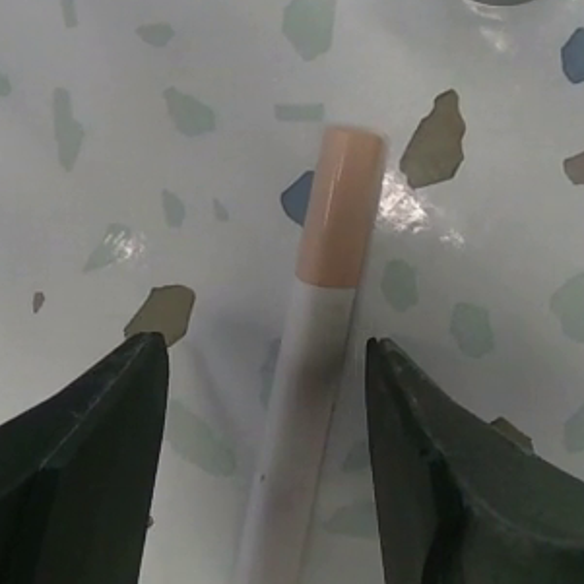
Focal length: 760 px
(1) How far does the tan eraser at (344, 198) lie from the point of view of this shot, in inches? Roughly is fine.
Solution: 6 in
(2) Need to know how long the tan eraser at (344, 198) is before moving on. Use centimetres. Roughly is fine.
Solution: 3 cm
